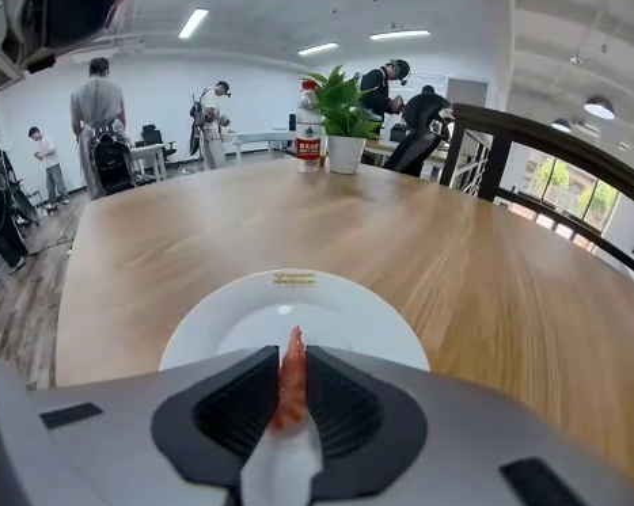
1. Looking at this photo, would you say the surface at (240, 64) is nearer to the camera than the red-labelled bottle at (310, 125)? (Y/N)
N.
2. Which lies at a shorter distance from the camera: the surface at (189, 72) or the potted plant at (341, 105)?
potted plant at (341, 105)
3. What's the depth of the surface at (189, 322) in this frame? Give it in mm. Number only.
121
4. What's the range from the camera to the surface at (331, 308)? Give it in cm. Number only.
16.2
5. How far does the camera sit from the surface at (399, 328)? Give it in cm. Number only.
13.9
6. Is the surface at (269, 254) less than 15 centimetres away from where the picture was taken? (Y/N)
N.
